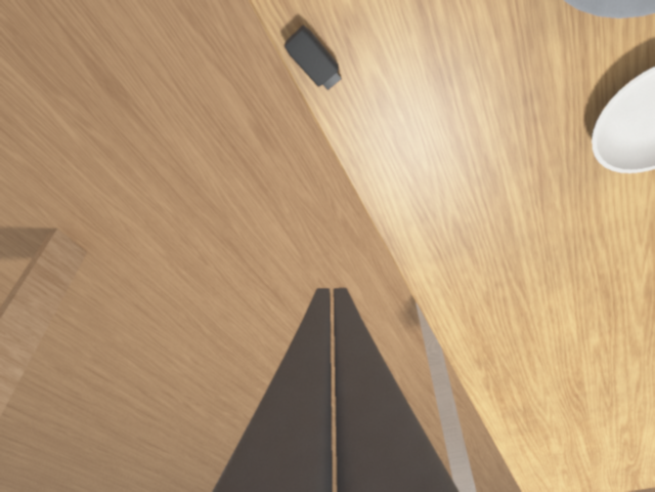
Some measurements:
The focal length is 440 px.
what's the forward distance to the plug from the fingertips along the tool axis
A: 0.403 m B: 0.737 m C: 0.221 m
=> C: 0.221 m
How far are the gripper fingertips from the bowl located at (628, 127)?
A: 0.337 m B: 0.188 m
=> A: 0.337 m
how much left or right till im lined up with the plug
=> left 0.009 m
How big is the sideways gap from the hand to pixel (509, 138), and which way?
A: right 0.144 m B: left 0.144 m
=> A: right 0.144 m
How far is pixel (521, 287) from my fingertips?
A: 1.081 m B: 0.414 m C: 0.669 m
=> B: 0.414 m
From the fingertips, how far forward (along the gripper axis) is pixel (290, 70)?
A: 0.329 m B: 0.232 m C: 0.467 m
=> B: 0.232 m
